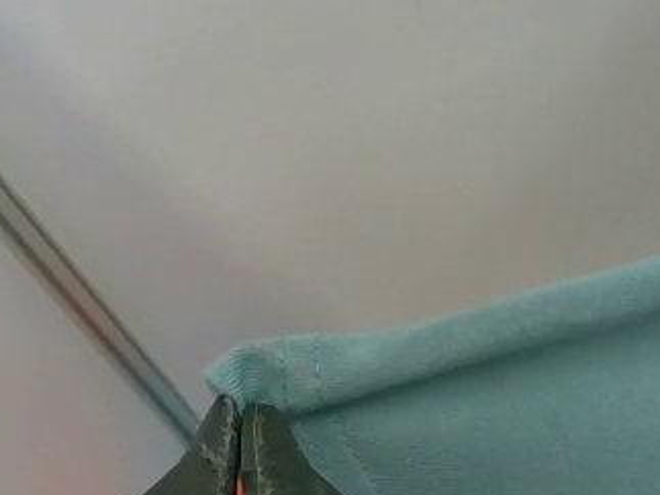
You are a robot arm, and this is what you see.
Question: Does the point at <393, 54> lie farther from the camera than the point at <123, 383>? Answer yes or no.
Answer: No

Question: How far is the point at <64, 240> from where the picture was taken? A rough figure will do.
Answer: Around 74 centimeters

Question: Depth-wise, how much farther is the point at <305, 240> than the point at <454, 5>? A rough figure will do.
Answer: Around 12 centimeters

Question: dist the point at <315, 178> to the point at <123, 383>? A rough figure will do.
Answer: Around 30 centimeters

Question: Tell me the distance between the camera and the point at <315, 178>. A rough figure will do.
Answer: Around 73 centimeters

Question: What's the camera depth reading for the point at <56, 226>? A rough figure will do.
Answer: Around 73 centimeters

